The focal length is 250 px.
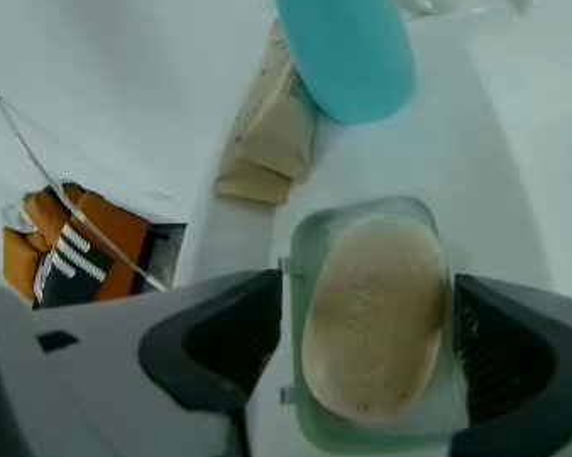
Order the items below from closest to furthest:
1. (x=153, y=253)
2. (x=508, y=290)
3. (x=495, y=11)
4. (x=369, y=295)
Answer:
(x=508, y=290)
(x=369, y=295)
(x=495, y=11)
(x=153, y=253)

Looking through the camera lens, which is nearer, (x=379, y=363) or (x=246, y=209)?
(x=379, y=363)

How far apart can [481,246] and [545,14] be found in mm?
217

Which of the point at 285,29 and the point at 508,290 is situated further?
the point at 285,29

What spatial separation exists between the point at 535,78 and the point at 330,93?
156 millimetres

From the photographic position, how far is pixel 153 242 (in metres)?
1.541

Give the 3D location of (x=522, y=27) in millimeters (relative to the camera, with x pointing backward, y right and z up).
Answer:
(-103, 183, 155)

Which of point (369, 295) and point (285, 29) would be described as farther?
point (285, 29)

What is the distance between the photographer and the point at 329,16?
10.2 cm

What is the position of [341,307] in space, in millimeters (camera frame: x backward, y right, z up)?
(-82, 16, -25)

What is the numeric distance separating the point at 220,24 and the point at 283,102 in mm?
262

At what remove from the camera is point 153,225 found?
1505 millimetres

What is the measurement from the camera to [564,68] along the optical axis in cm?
8.8

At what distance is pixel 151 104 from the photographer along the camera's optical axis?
1.690ft

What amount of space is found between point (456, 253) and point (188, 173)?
803mm

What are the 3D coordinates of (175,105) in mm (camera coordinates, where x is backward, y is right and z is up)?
(-505, -245, 238)

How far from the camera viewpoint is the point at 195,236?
18.1 cm

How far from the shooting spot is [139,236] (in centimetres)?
140.2

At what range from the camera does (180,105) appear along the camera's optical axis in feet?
1.643

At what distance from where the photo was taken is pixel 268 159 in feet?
0.541

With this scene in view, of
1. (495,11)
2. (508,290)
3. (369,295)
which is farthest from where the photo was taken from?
(495,11)

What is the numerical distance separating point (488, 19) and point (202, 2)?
1.186 ft

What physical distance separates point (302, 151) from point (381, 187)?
0.061 m
